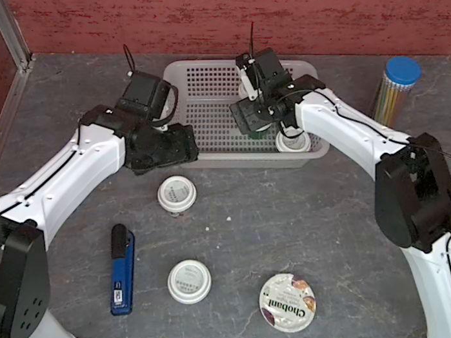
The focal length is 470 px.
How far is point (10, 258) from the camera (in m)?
0.441
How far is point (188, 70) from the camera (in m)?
1.081
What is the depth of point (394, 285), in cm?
87.2
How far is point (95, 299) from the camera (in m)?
0.847
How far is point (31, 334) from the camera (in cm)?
48.0
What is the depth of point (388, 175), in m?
0.565
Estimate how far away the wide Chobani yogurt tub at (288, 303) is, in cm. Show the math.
Actual size ≈ 9.8 cm
Opposite edges: (259, 303), (316, 303)
Size in the image = 316 - 259 = 57 px
Depth = focal length * actual size / size in the image = 470 * 9.8 / 57 = 80.8 cm
